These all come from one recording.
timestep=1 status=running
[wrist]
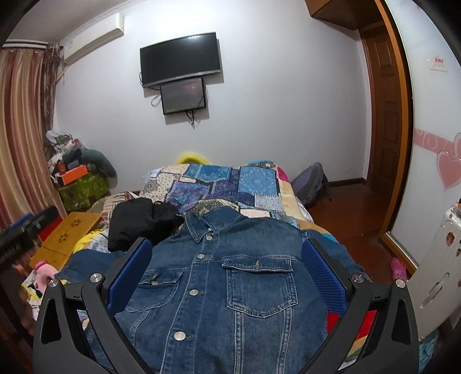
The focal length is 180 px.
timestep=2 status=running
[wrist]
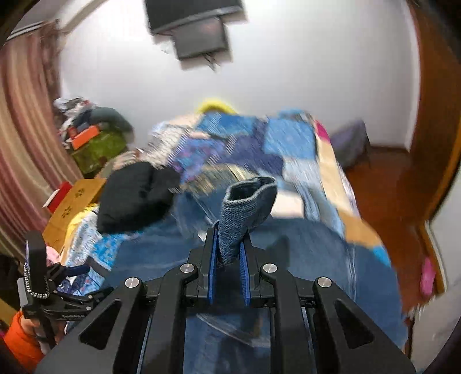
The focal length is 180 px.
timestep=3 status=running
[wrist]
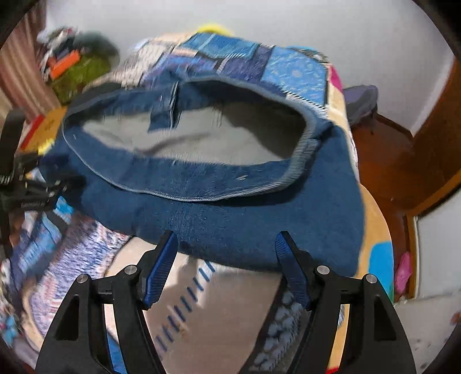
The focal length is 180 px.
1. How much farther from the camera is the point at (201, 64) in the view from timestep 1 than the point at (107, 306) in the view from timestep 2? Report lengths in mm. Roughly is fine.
1180 millimeters.
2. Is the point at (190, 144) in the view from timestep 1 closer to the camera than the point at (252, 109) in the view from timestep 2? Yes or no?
No.
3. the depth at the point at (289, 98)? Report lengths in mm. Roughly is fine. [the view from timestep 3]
389 millimeters.
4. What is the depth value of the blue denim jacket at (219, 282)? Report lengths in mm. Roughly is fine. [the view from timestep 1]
284 millimeters.
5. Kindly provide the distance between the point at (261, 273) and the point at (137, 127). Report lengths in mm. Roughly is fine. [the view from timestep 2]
1806 millimeters.
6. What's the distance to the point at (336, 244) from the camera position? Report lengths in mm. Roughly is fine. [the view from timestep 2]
228 millimeters.
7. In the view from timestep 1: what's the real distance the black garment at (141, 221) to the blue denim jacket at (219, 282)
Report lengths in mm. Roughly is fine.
373 millimeters.
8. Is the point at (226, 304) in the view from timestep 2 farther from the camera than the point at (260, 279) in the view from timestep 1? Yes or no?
No.
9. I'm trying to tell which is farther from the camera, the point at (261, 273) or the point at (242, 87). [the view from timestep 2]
The point at (242, 87).
